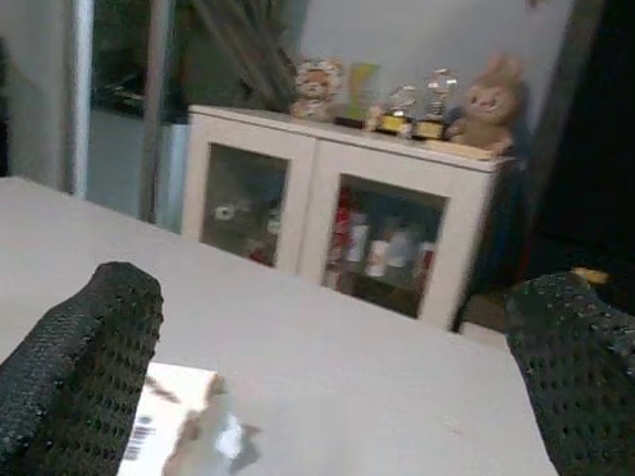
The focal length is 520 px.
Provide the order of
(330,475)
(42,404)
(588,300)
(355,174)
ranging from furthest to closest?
1. (355,174)
2. (330,475)
3. (588,300)
4. (42,404)

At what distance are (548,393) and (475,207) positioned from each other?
0.965m

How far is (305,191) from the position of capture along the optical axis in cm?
118.0

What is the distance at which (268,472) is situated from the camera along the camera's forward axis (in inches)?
13.42

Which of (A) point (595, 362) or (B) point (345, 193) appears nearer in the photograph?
(A) point (595, 362)

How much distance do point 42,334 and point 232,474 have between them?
0.299 metres

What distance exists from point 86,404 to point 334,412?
37.8cm

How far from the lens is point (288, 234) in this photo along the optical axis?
1221 millimetres

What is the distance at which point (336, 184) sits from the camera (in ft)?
3.746

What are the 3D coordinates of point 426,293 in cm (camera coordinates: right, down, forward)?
(22.9, 11.6, 108.8)

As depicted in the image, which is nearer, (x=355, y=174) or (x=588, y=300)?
(x=588, y=300)

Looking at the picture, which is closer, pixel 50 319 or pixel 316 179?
pixel 50 319

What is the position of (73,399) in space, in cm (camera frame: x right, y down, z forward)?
(-3.1, 2.1, 6.5)

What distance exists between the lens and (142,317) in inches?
3.55

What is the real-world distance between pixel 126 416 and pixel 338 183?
107.0 centimetres

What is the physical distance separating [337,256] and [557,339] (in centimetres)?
114.3

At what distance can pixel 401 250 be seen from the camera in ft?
3.939

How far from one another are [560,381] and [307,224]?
3.646 ft

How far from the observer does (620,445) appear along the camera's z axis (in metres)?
0.070

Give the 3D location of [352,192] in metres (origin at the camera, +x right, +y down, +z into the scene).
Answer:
(0.081, -0.104, 1.188)

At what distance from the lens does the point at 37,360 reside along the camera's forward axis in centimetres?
6.5

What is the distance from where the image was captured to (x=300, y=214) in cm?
119.8

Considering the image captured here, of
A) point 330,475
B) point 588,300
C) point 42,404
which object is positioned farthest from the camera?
point 330,475
